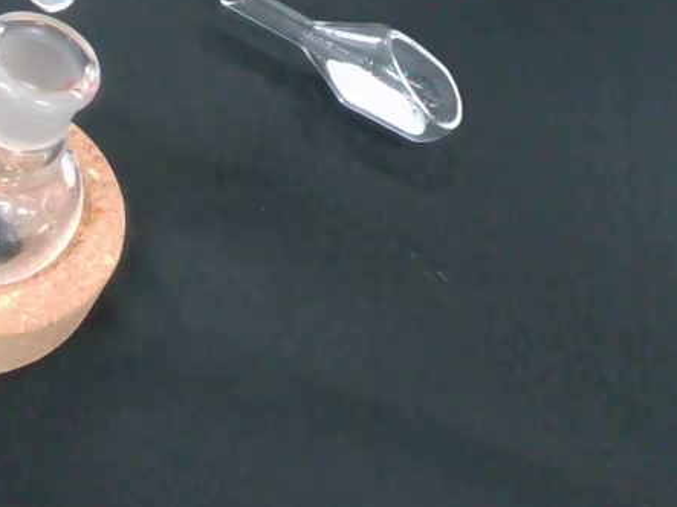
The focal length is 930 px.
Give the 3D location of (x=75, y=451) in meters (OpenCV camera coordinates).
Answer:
(-0.073, 0.055, 0.259)

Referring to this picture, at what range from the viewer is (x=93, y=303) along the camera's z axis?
0.263 metres

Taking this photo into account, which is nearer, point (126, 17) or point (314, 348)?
point (314, 348)

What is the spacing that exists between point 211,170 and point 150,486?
0.114 m

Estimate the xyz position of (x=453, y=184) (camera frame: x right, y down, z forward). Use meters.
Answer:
(0.047, -0.029, 0.382)

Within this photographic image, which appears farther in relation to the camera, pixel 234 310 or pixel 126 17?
pixel 126 17

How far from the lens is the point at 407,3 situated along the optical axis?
0.423 meters

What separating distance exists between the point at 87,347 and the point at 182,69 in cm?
11.8

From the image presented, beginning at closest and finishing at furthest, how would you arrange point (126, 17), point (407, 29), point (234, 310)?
1. point (234, 310)
2. point (126, 17)
3. point (407, 29)

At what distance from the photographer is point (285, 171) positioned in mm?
343

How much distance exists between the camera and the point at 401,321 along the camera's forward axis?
1.103 ft

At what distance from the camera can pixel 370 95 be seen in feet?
1.224

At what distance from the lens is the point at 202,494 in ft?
0.892

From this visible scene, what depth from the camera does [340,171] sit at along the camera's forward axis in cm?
35.5

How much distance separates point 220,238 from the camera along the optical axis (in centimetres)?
31.5

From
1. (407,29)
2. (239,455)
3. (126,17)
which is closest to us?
(239,455)

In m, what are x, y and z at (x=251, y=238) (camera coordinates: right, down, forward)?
(-0.030, -0.005, 0.321)

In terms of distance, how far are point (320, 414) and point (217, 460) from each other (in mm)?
40

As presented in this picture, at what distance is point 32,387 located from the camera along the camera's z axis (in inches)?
10.31

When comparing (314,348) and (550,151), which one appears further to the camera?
(550,151)

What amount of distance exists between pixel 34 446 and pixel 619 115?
32.4 cm

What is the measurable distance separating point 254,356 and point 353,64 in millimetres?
131
